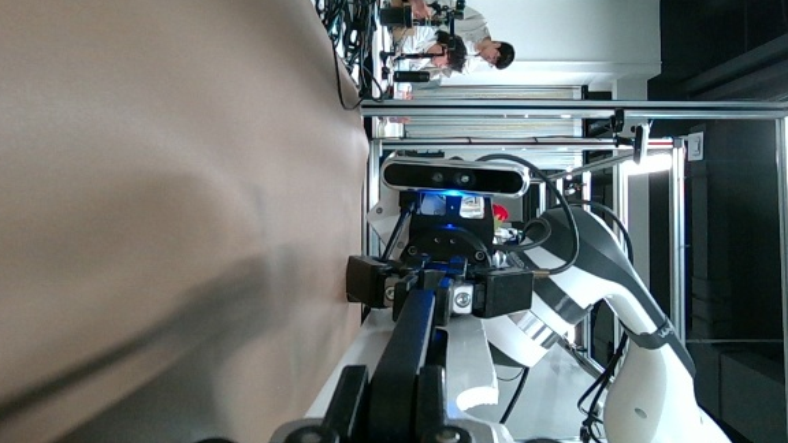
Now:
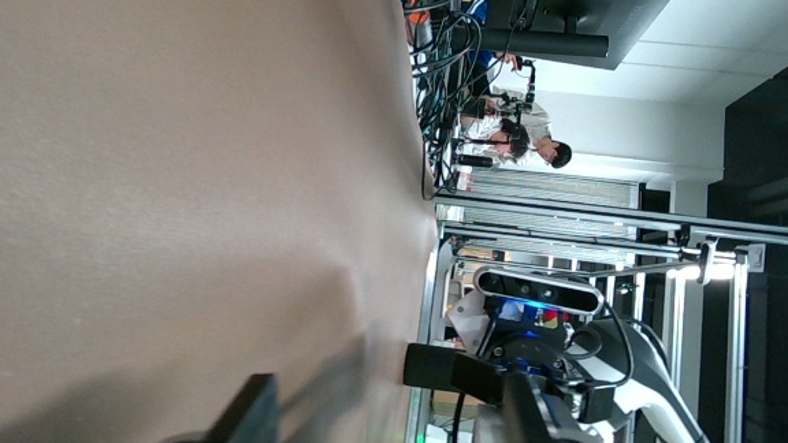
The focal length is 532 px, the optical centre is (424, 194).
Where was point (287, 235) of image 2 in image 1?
[71, 99]
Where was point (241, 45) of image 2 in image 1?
out of view
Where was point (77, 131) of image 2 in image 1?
out of view
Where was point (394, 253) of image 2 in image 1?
[305, 160]
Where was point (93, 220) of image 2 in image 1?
out of view
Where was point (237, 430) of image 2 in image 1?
on the gripper
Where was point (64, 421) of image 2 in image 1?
out of view
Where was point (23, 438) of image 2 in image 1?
out of view
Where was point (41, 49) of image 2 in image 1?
out of view
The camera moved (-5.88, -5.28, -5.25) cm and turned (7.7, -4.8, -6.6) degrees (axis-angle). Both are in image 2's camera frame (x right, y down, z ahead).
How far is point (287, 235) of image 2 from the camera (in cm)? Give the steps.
In image 1: (71, 99)
Lens distortion: small
Without the rotation = (71, 99) rotated by (-7.7, 4.8, 6.6) degrees = (146, 140)
Shift in x = 146 - 287 = -141 px
Pixels from centre = 146 - 424 = -278 px
Depth = (focal length * move right - pixels from centre * move ahead) / shift = (532 * (-5.88) - (-278) * (-5.25)) / (-141) = (-3128.16 - 1459.5) / (-141) = -4587.66 / (-141) = 32.5 cm
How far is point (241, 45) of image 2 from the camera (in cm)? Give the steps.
In image 1: out of view, so can't triangulate
Depth ~ 22.7 cm
